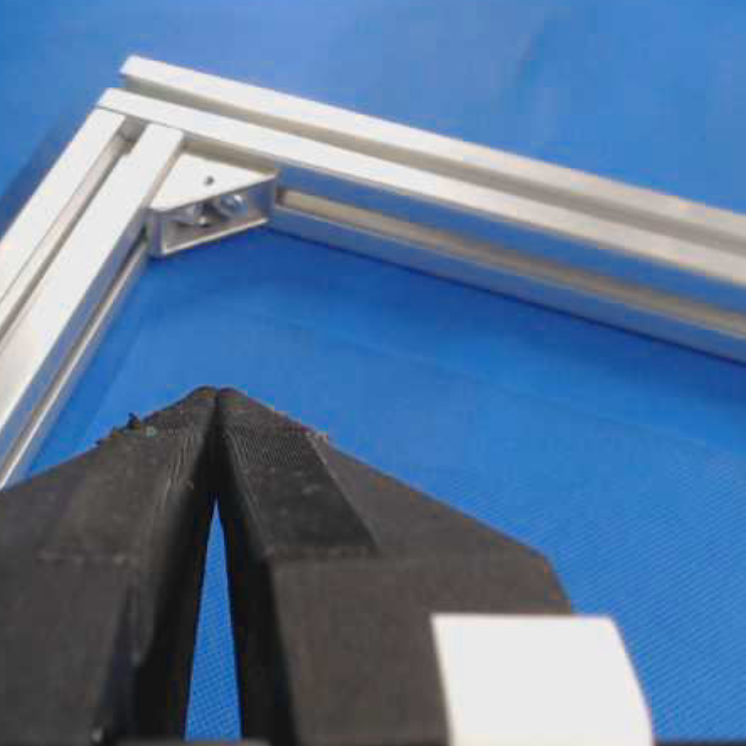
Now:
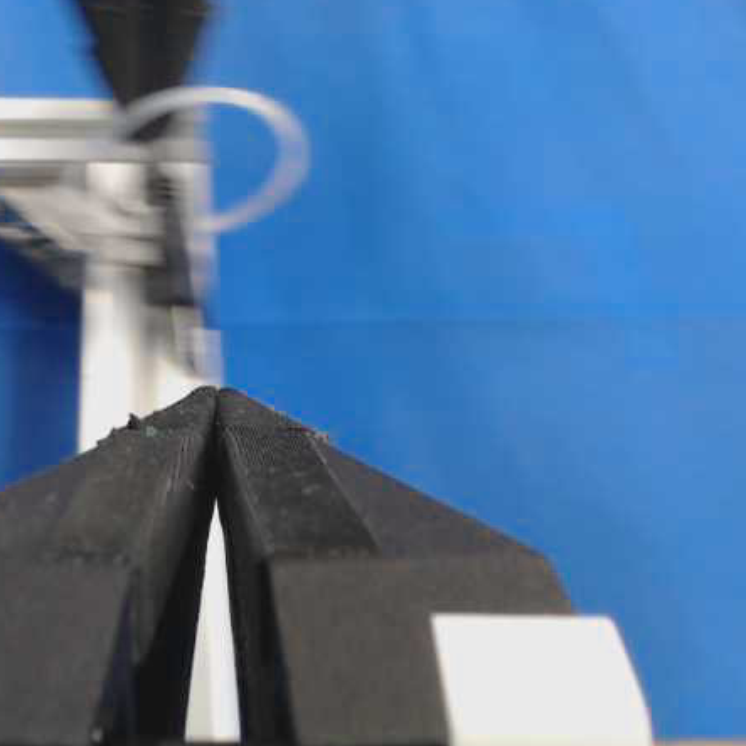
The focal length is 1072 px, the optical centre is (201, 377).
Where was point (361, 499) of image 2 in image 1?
on the gripper
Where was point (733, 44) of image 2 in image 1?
out of view
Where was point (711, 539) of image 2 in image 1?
out of view
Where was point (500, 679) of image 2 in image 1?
on the gripper
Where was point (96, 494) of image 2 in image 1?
on the gripper
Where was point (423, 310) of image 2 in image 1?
out of view
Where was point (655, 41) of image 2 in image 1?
out of view
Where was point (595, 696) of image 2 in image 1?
on the gripper
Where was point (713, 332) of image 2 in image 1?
out of view
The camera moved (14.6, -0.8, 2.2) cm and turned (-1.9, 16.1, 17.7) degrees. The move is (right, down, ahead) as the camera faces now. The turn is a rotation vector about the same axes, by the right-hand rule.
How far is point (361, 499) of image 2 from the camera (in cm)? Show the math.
Match in image 1: it moves with the camera, so can't triangulate
Depth ≈ 9.2 cm
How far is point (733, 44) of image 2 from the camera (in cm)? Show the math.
Match in image 1: out of view, so can't triangulate
Depth ≈ 41.8 cm
